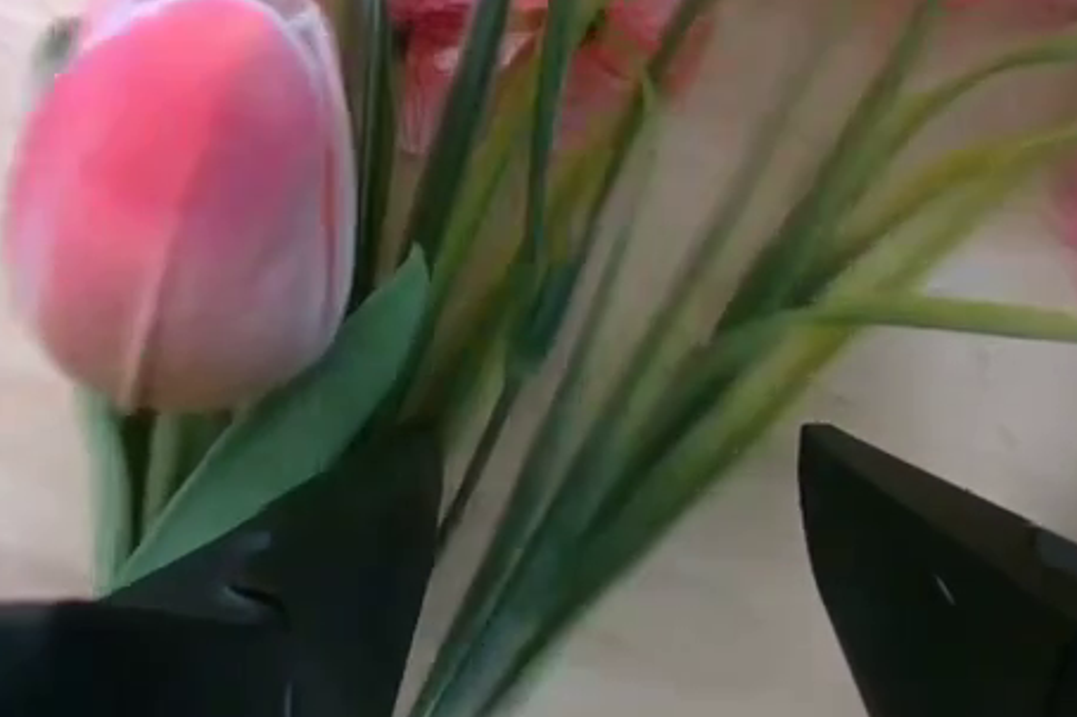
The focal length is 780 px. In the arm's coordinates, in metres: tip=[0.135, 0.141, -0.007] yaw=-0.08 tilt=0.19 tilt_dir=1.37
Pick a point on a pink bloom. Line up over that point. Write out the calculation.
Pink bloom: at (181, 188)
Spot straight below the gripper: (622, 438)
Error right in the image: about -0.044 m
Error up in the image: about 0.036 m
Image right, in the arm's axes = (cos(yaw), sin(yaw)) = (cos(-0.08), sin(-0.08)) = (0.997, -0.080)
Image up, in the arm's axes = (-sin(yaw), cos(yaw)) = (0.080, 0.997)
Move = error right * image right + error up * image up = -0.044 * (0.997, -0.080) + 0.036 * (0.080, 0.997) = (-0.041, 0.039) m
New position = tip + move = (0.135, 0.141) + (-0.041, 0.039) = (0.094, 0.180) m
Distance to move = sqrt((-0.041)^2 + 0.039^2) = 0.057 m
Lined up already (within 0.02 m)? 0.057 >= 0.02, so no
